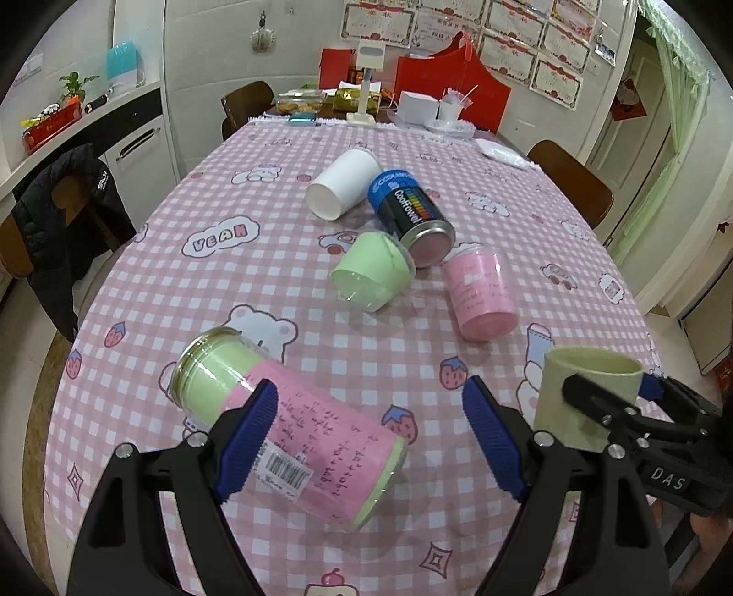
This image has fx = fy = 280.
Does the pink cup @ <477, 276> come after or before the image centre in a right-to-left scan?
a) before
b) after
a

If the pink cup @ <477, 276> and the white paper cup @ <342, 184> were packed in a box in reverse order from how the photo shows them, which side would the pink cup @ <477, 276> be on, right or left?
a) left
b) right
a

